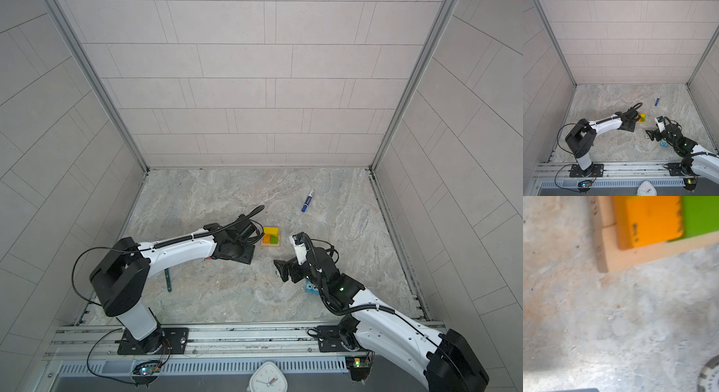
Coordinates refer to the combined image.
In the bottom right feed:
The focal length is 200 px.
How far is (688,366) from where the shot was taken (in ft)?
0.579

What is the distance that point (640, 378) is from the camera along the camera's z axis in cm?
15.9

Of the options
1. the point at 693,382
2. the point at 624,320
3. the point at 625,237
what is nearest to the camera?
the point at 625,237

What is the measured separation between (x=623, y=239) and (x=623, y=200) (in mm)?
18

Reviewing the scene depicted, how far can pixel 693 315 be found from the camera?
17.3 centimetres

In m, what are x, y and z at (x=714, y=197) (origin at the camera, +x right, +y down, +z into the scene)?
(0.042, -0.045, 0.130)

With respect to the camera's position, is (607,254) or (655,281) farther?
(655,281)

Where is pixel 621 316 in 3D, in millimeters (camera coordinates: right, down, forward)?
(-1, 15, 147)

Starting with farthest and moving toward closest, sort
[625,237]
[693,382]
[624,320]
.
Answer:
[693,382] → [624,320] → [625,237]

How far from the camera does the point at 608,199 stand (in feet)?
0.391

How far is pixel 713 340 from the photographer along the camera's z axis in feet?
0.601

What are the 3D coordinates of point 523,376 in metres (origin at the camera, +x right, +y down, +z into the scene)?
(-0.063, 0.053, 0.117)

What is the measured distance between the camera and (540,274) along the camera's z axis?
0.386ft

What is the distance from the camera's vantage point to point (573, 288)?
12.9cm

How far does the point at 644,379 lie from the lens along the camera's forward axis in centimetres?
16.1

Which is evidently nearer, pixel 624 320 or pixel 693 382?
pixel 624 320

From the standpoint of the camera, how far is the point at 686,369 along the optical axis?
0.176 metres

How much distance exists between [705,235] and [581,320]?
0.289 ft

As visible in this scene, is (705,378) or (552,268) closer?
(552,268)

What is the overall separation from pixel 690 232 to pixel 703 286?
5.8 centimetres

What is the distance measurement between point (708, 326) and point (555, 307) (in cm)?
11.5

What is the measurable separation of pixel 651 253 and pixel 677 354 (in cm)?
7.7
